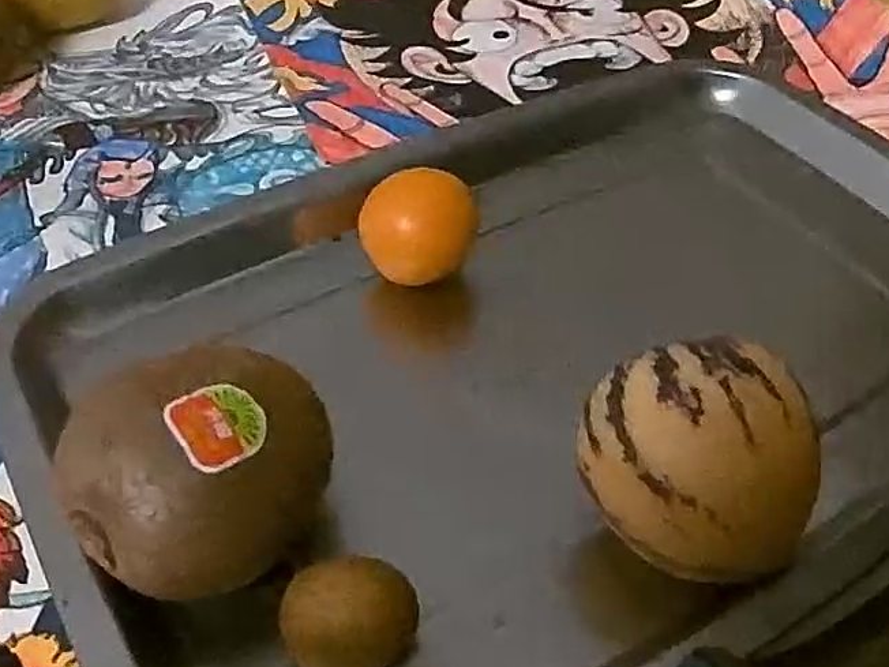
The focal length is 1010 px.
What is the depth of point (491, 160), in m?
0.339
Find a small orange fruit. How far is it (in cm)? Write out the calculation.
Pixel: (412, 224)
Edges: (365, 252), (473, 199)
Apparent span = √((473 − 365)² + (252 − 199)²) = 120 px
Actual span ≈ 3.5 cm
Distance from the camera = focal length × actual span / apparent span = 1010 × 3.5 / 120 = 29.5 cm
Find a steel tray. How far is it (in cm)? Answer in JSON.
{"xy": [655, 205], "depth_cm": 32.6}
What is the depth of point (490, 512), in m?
0.248
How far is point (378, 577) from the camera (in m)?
0.206
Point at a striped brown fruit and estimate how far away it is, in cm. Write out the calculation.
Pixel: (693, 439)
Edges: (698, 341), (698, 581)
Apparent span = 581 − 341 = 240 px
Actual span ≈ 5.1 cm
Distance from the camera = focal length × actual span / apparent span = 1010 × 5.1 / 240 = 21.5 cm
